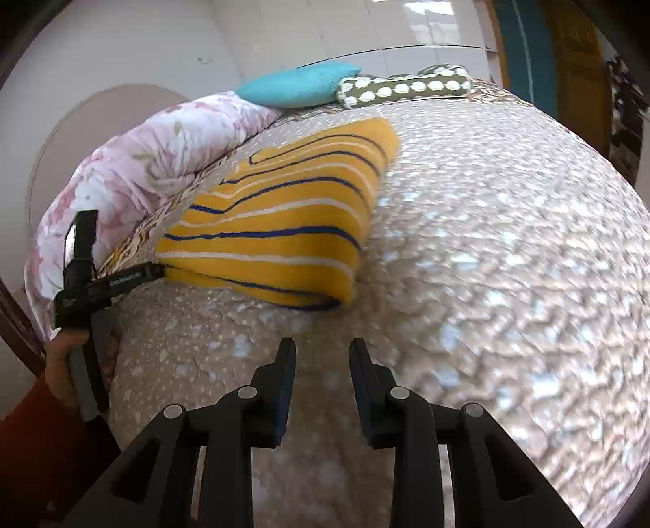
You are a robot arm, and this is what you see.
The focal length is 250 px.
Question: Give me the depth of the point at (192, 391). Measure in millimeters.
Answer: 153 millimeters

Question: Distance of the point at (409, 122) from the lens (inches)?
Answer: 15.7 inches

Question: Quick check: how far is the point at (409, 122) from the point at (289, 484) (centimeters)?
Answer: 55.1 centimeters

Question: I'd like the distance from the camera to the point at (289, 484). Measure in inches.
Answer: 3.9 inches

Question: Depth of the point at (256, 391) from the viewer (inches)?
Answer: 2.9 inches

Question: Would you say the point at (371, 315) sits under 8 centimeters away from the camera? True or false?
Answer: False

